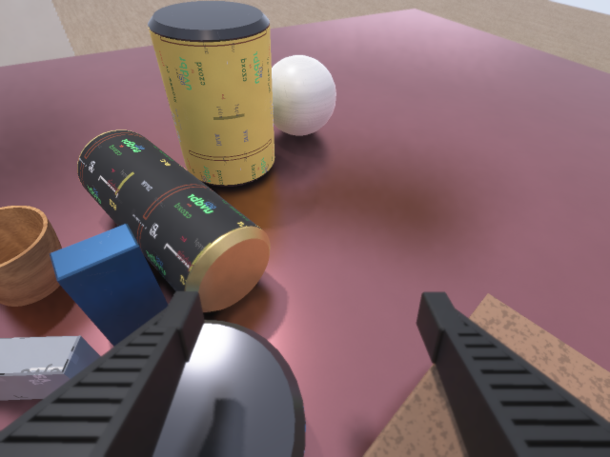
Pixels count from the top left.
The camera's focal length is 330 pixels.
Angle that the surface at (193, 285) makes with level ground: 71 degrees
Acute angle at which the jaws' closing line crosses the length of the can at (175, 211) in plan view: 43 degrees
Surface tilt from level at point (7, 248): 79 degrees
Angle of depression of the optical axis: 46 degrees
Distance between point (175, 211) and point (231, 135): 8.4 centimeters
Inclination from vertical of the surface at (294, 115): 2 degrees
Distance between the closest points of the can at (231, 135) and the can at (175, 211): 1.6 centimeters
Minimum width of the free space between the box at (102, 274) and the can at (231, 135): 9.8 centimeters
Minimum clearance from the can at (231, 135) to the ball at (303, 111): 0.9 centimeters
